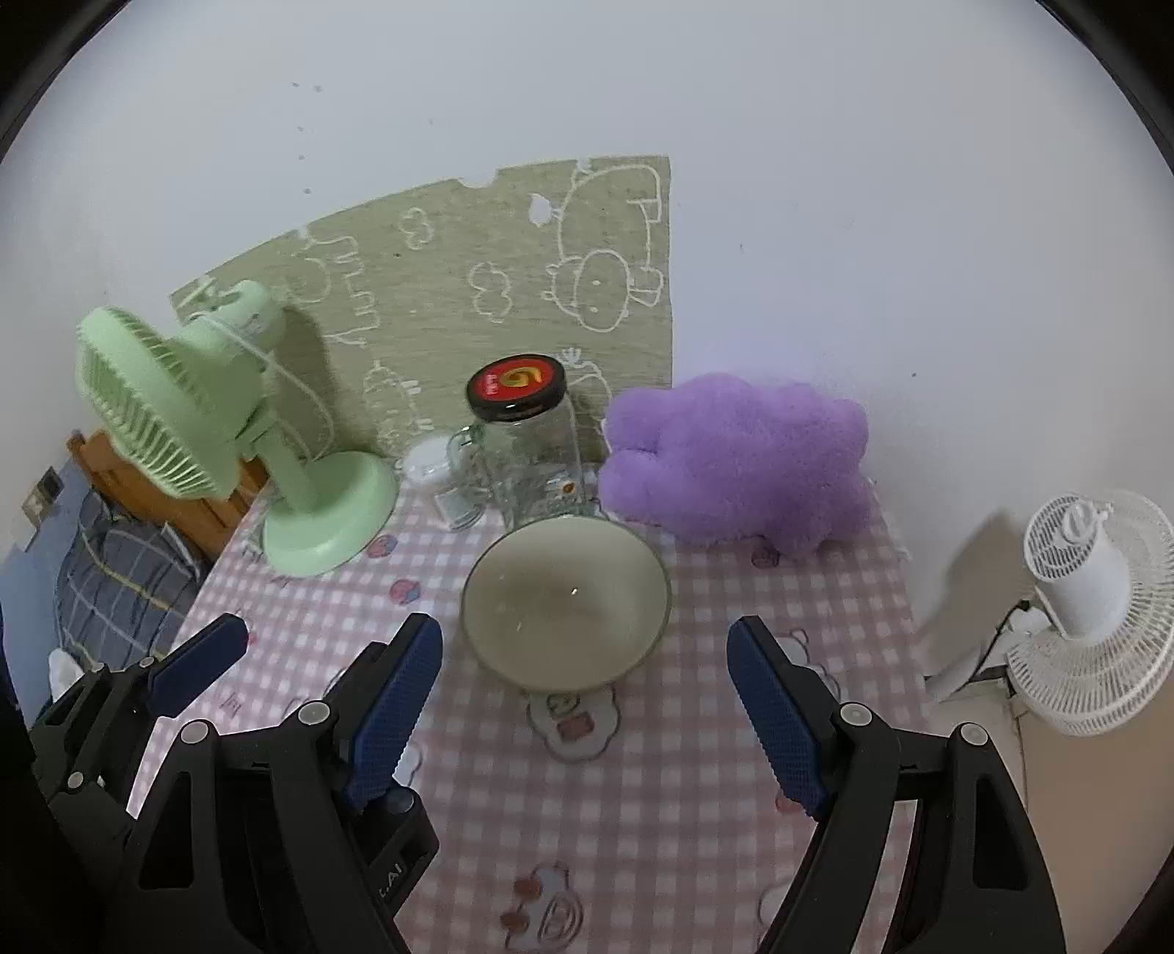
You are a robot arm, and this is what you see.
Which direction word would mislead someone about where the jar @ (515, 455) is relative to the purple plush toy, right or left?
right
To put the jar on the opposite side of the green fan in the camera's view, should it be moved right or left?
left
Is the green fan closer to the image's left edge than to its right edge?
yes
